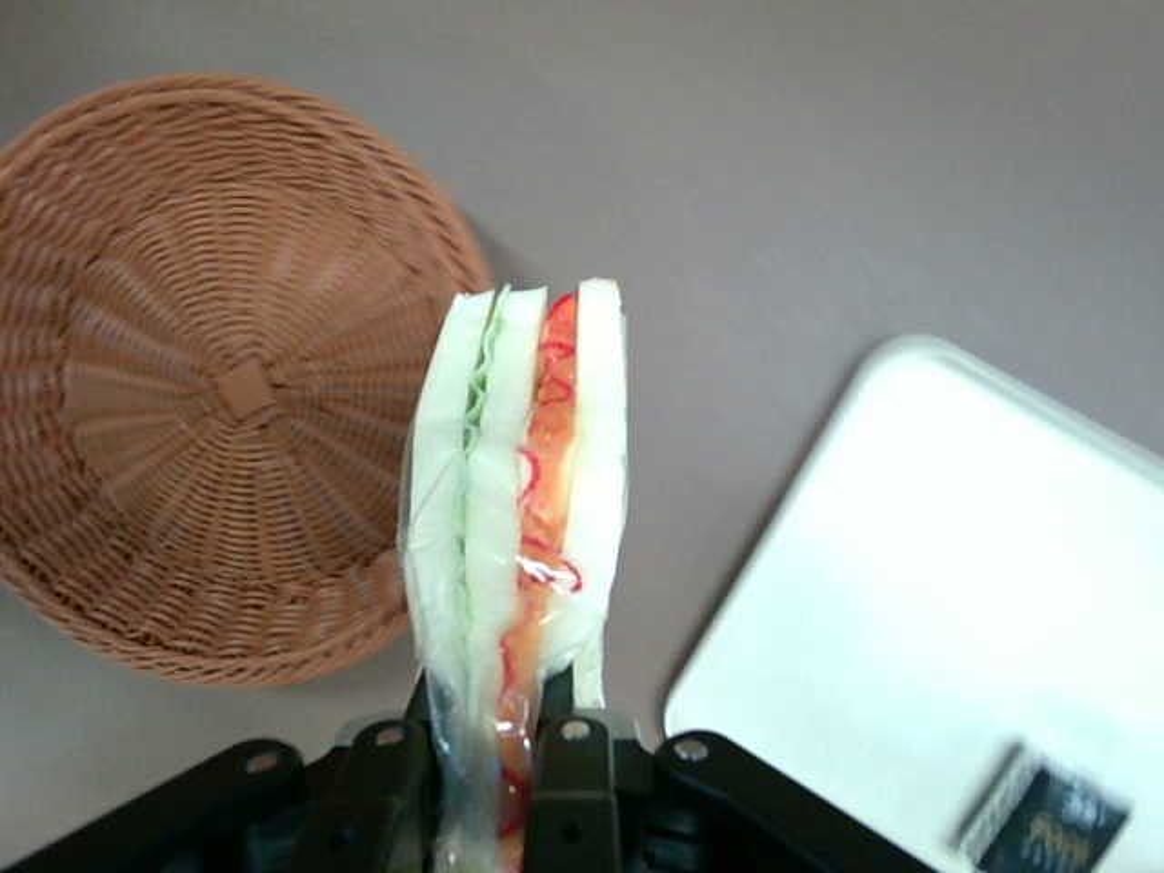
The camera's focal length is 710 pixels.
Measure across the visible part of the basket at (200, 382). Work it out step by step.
True size ≈ 29.0 cm
Opposite edges: (246, 79), (246, 684)
Size in pixels = 684 - 79 = 605 px
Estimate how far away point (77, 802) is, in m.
0.426
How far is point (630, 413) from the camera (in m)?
0.383
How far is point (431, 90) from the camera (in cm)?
36.7
